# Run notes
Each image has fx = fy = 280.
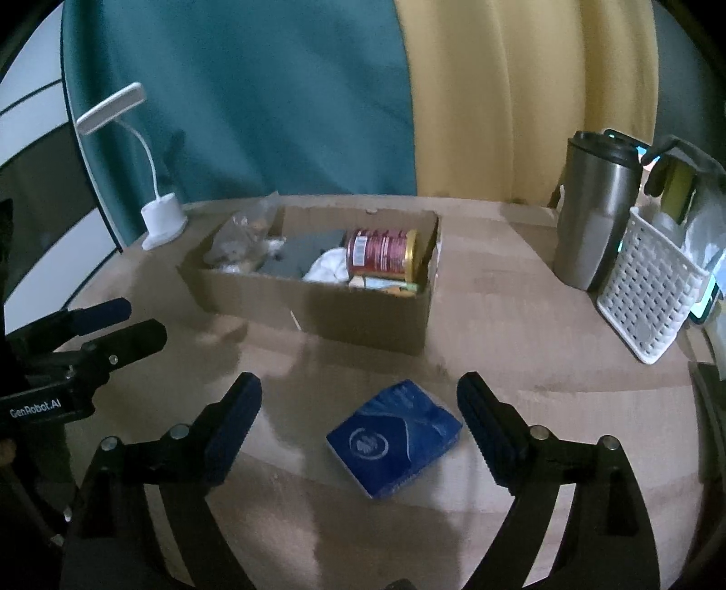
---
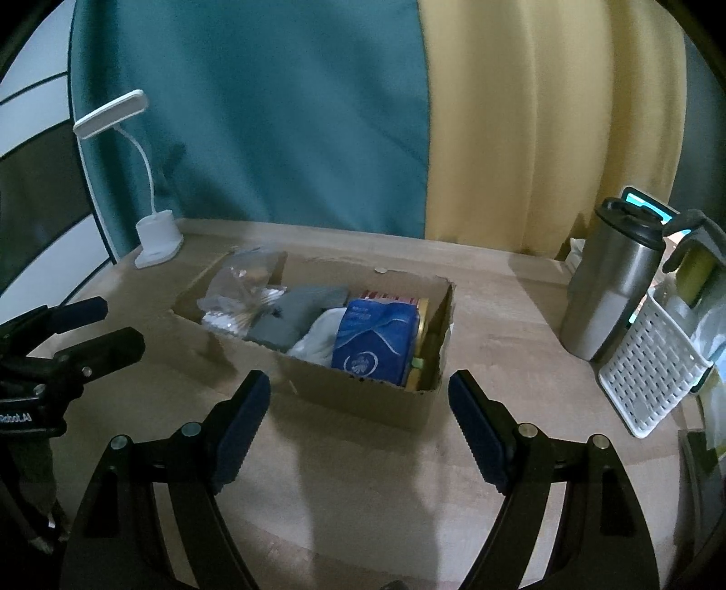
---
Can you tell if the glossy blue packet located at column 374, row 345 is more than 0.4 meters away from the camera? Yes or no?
No.
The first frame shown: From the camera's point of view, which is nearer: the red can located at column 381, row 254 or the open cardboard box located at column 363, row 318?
The open cardboard box.
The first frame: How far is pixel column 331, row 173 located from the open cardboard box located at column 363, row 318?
Approximately 0.353 meters.
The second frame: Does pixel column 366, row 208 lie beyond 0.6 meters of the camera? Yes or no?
No.
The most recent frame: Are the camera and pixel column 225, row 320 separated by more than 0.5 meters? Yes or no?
No.
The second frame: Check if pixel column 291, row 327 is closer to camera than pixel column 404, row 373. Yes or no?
No.
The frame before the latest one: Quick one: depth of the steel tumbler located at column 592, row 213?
Approximately 0.187 meters.
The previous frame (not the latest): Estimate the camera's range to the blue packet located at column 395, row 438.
Approximately 0.152 meters.
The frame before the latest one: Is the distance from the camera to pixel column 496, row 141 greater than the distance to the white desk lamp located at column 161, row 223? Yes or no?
No.
